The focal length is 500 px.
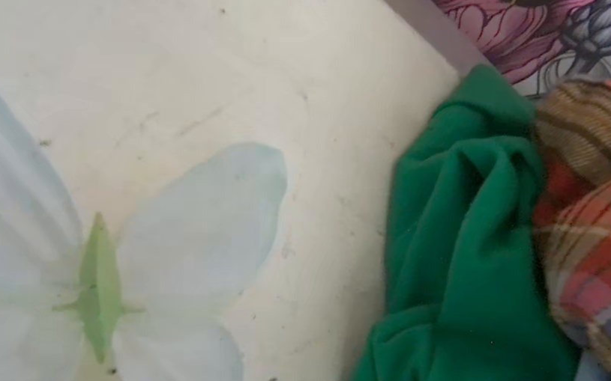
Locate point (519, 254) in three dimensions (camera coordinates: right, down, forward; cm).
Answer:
(6.0, 1.7, 13.8)

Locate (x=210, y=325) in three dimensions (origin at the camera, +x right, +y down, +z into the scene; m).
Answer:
(-0.026, 0.035, 0.134)

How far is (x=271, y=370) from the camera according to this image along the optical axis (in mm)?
144

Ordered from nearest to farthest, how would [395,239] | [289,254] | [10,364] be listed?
[10,364] → [289,254] → [395,239]

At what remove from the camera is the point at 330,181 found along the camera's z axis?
16.9cm

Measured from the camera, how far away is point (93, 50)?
0.12 m

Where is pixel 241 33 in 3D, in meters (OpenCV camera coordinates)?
(-0.018, -0.041, 0.151)

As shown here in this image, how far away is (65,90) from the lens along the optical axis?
117 mm

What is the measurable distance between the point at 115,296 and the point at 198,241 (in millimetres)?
25

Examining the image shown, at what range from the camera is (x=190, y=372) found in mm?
129

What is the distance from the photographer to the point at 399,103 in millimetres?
198

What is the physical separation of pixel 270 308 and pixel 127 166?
0.180 ft

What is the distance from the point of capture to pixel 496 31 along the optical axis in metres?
0.26

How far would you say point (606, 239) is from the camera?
11.7 cm

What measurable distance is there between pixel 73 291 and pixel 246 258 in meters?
0.05

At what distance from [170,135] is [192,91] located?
1.3 cm

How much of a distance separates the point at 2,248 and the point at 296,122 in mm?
88

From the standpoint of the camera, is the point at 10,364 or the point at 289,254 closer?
the point at 10,364

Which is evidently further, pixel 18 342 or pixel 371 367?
pixel 371 367

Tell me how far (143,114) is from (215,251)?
3.8 cm

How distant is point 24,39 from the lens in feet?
0.37

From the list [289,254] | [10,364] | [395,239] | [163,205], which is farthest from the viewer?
[395,239]

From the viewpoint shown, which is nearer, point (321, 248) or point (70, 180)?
point (70, 180)
